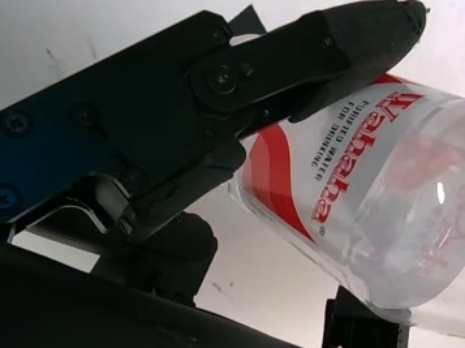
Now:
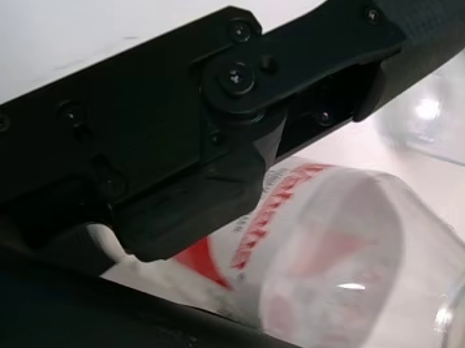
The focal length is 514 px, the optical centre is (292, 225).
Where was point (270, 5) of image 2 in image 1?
out of view
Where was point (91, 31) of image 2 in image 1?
out of view
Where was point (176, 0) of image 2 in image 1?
out of view
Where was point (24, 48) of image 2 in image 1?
out of view
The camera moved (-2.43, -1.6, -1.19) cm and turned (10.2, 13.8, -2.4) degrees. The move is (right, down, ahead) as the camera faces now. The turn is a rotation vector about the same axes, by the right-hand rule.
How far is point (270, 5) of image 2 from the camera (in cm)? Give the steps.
Same point in image 1: out of view, so can't triangulate
Depth ≈ 23.4 cm
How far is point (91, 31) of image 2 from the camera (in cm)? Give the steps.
Same point in image 1: out of view, so can't triangulate
Depth ≈ 18.9 cm
